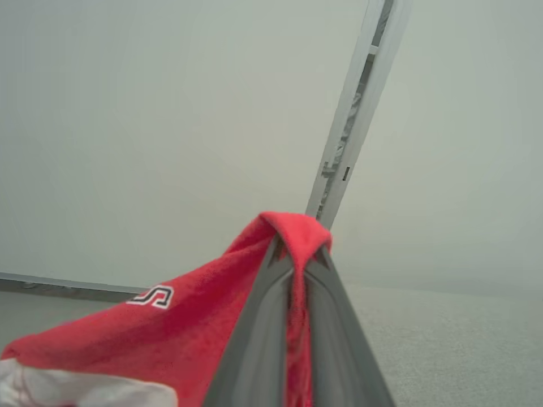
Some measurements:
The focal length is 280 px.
<question>What depth does the camera see the point at x=401, y=241 at in mm? Digits only.</question>
<answer>743</answer>
<question>What's the range from the camera to the point at x=291, y=168 in mm? Digits only.</question>
<answer>640</answer>
<question>Is the point at x=252, y=104 farther from the camera than the point at x=519, y=189, or is it the other way around?</question>
<answer>point at x=519, y=189</answer>
